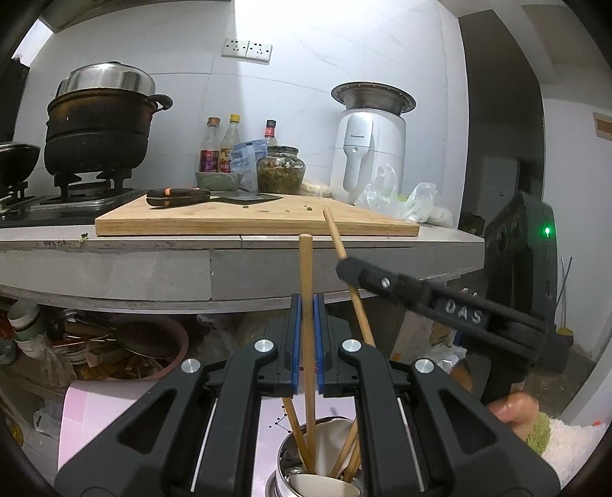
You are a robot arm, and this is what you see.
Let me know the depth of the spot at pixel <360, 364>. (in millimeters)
I'd say 69 mm.
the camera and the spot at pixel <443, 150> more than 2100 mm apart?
No
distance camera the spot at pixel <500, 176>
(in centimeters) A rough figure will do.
It's about 320 cm away.
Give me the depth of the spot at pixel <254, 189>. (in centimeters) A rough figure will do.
The camera is 60 cm from the spot at pixel <254, 189>.
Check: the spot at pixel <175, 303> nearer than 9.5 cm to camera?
No
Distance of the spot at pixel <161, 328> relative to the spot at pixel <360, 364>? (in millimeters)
611 mm or so.
